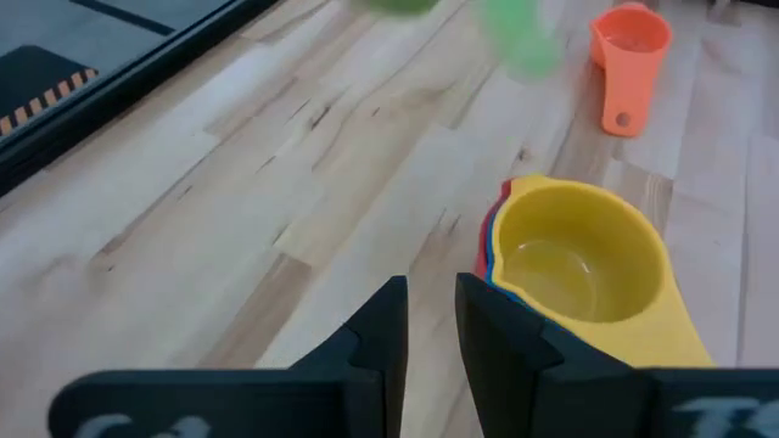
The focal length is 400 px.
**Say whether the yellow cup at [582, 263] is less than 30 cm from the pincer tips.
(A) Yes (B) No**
A

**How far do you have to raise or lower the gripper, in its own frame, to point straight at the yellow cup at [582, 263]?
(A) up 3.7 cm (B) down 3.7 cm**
B

